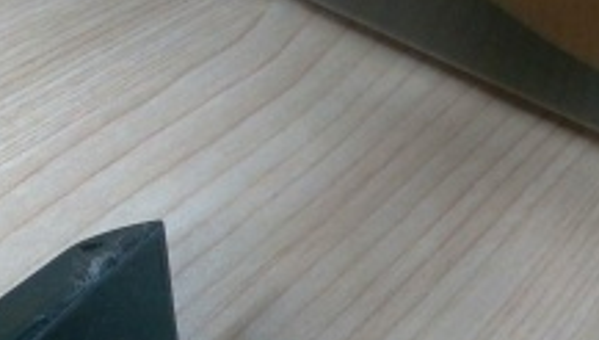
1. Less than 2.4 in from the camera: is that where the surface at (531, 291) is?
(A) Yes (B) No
B
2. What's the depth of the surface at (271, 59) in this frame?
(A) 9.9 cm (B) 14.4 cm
B
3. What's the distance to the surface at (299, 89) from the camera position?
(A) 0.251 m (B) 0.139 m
B
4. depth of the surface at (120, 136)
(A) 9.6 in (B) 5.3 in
B
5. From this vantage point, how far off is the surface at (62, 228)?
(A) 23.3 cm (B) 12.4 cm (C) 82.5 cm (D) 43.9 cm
B
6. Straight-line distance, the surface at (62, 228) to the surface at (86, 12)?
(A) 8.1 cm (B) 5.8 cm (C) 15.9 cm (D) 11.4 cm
B
